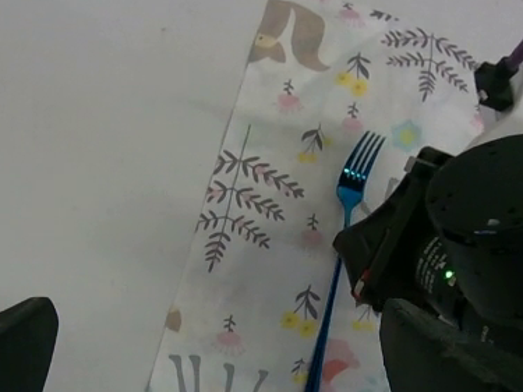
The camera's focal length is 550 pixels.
Depth of the fork from the viewer?

about 42.3 centimetres

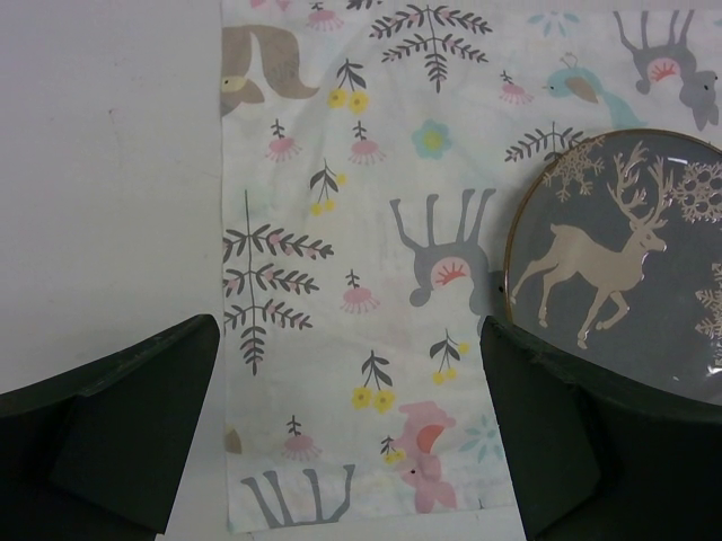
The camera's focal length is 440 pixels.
Depth of the grey reindeer plate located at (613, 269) from the viewer?

about 29.8 centimetres

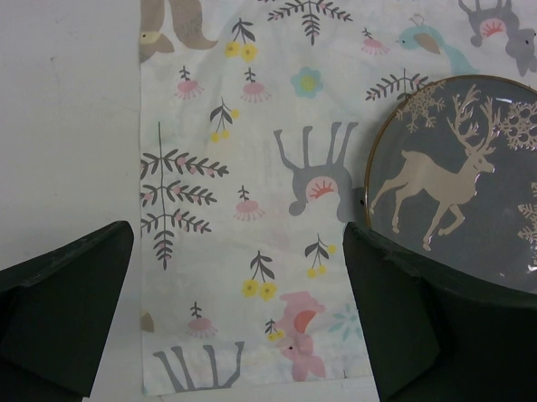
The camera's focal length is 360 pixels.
Depth of the grey reindeer plate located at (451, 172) from the viewer?

about 29.9 centimetres

